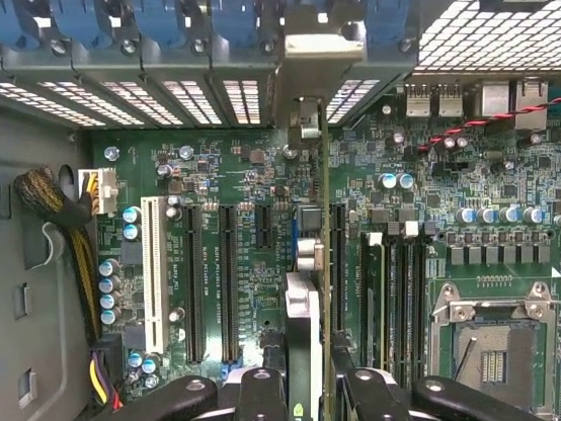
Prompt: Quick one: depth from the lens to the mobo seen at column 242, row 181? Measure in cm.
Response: 22.8 centimeters

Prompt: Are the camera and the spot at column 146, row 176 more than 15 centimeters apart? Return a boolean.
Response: true

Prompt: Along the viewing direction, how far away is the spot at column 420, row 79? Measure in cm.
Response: 20.4 centimeters

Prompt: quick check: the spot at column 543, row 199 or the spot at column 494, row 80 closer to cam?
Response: the spot at column 494, row 80

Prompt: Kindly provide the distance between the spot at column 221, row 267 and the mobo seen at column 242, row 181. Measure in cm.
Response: 5.0 centimeters

